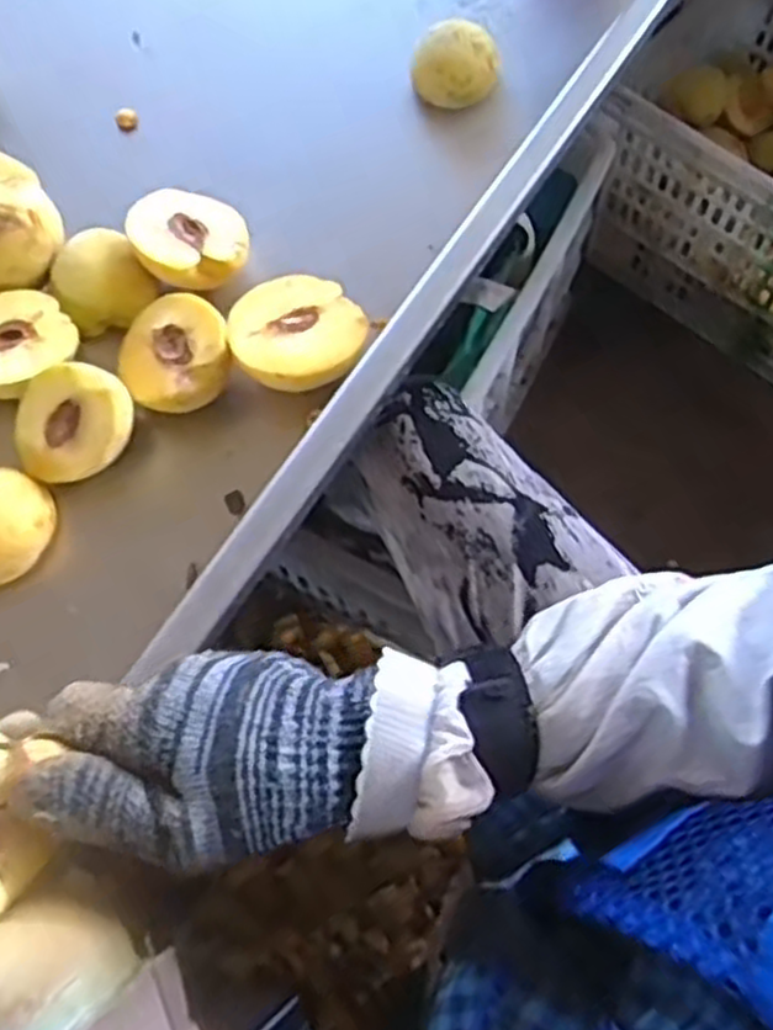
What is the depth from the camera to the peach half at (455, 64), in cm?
63.7
